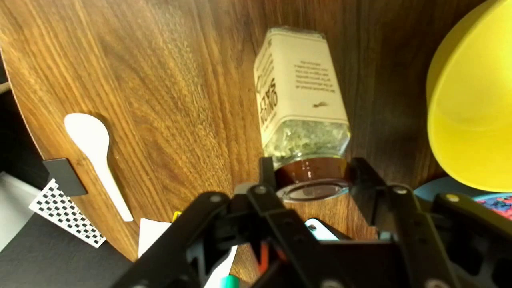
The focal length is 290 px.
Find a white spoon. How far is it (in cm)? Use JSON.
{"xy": [86, 129], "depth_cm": 27.9}
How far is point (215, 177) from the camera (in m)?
0.32
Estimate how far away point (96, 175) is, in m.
0.32
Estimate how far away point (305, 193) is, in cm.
15.8
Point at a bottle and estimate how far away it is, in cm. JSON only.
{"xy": [305, 130], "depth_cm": 15.4}
